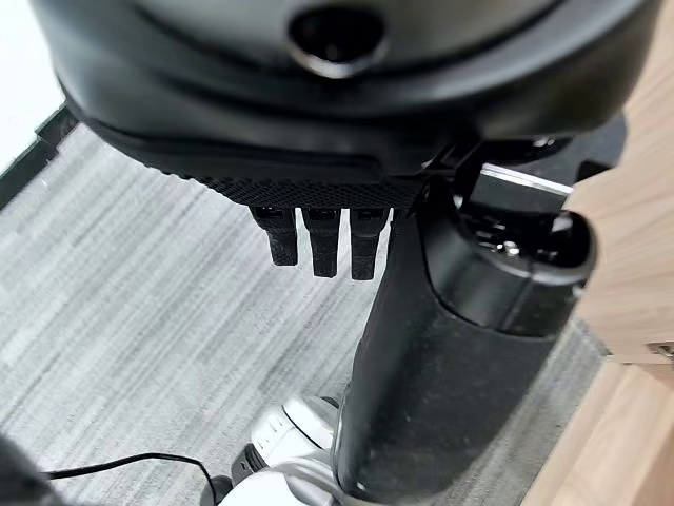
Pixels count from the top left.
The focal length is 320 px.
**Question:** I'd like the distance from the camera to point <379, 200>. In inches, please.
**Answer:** 3.2 in.

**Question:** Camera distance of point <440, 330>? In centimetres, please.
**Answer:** 6.0 cm.

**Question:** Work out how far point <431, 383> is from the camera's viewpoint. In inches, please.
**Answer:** 2.5 in.

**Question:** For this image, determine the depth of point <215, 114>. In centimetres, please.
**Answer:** 5.0 cm.

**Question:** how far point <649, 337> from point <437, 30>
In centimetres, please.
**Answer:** 61.6 cm.

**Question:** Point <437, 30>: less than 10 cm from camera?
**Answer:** Yes.

